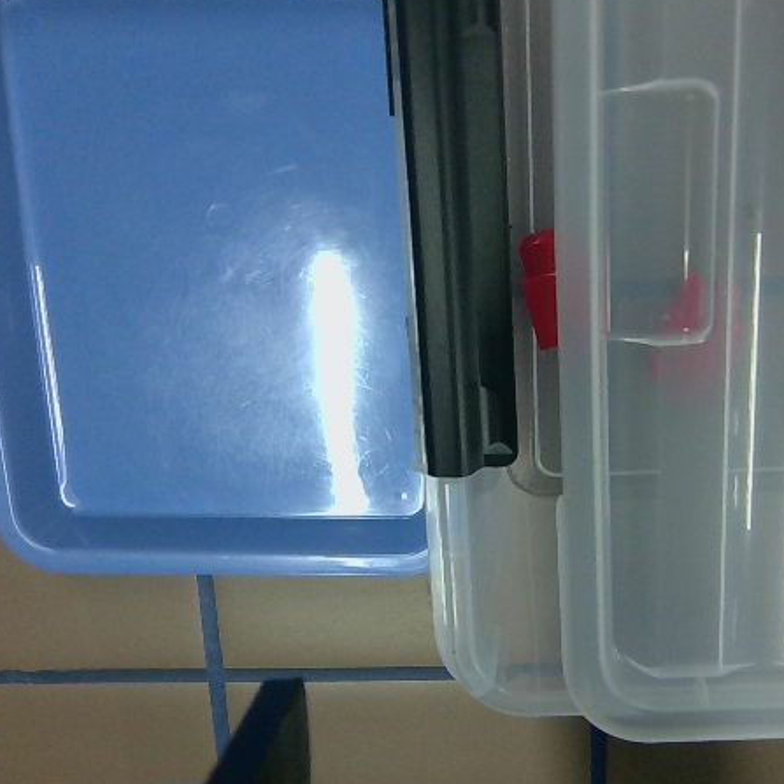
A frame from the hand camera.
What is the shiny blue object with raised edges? A plastic tray
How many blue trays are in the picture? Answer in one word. One
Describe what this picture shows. A shiny blue tray sits beside a clear plastic container with a black strip along it and something red inside, all on a tan tiled surface with dark blue lines.
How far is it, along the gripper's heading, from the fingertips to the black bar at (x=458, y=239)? 119 millimeters
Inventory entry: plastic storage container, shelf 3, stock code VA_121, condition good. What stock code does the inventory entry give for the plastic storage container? The stock code is VA_121.
